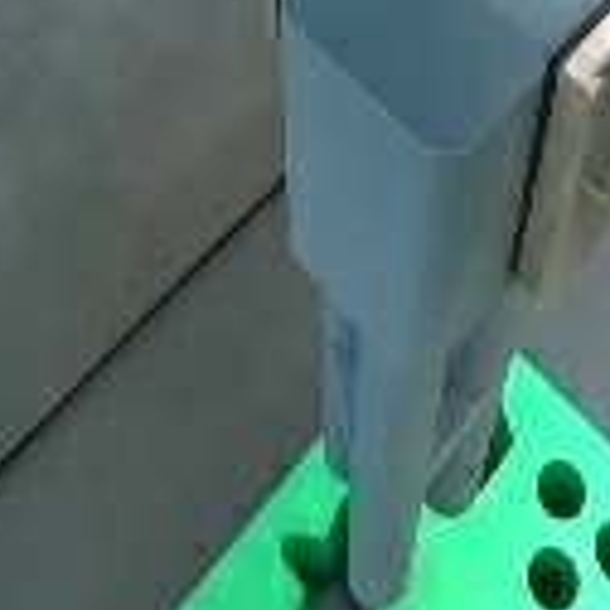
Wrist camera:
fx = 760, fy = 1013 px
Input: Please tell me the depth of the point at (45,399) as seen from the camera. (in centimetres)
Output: Close to 43.2 centimetres.
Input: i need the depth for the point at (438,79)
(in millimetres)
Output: That's 113 millimetres.
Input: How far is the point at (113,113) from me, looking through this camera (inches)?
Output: Looks like 16.8 inches.
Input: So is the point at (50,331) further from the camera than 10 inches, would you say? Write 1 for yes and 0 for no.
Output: 1
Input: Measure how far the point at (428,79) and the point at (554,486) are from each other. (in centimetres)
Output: They're about 27.6 centimetres apart.
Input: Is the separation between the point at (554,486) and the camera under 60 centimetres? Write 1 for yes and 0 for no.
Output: 1
